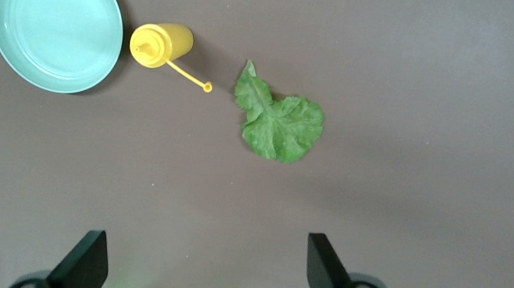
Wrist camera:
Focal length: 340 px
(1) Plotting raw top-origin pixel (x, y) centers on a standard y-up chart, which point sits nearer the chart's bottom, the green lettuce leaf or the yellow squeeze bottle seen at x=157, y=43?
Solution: the yellow squeeze bottle
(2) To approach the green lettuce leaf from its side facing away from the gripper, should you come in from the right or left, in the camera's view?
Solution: right
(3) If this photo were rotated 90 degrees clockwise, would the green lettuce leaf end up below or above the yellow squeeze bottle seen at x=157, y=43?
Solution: below
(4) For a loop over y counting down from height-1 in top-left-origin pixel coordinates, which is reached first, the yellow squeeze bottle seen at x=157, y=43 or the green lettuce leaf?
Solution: the green lettuce leaf
